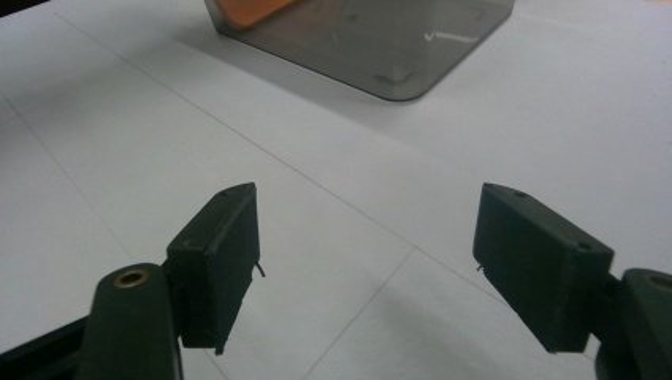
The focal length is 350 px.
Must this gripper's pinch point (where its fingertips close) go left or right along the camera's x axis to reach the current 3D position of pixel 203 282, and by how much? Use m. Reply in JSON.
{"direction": "left", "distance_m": 0.035}

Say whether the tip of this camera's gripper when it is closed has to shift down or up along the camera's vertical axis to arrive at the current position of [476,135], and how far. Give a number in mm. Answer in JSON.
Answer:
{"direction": "up", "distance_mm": 38}

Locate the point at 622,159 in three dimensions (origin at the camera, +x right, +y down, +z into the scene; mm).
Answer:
(150, -16, 179)

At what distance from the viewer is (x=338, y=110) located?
22.8 cm

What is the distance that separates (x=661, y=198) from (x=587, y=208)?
0.114ft

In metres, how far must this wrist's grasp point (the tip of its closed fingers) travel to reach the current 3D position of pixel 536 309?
0.055

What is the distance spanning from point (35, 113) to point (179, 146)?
0.471ft

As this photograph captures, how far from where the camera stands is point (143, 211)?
191 millimetres

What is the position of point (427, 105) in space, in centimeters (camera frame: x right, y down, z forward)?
(5.9, -5.4, 22.1)

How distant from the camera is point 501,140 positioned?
0.196 m

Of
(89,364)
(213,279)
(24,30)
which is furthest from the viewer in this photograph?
(24,30)

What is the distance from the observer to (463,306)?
0.459 feet

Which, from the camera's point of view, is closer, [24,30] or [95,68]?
[95,68]

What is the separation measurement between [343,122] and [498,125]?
9.3cm

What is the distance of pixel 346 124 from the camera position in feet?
0.718

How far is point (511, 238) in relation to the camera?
0.084m

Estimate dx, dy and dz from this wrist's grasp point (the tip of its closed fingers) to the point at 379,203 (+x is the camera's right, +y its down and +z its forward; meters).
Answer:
(0.014, 0.001, 0.065)

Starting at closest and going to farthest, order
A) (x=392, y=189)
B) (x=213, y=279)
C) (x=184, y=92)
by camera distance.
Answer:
(x=213, y=279), (x=392, y=189), (x=184, y=92)

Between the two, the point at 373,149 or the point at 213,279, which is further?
the point at 373,149

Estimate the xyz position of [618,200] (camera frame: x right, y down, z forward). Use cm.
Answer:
(13.5, 0.5, 16.3)

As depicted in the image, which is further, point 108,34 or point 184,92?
point 108,34

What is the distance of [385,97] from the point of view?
0.227m

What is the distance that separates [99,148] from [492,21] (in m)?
0.296

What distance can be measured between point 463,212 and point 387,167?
0.048m

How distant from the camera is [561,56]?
0.241 meters

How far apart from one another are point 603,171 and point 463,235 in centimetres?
8.4

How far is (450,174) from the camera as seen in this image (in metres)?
0.184
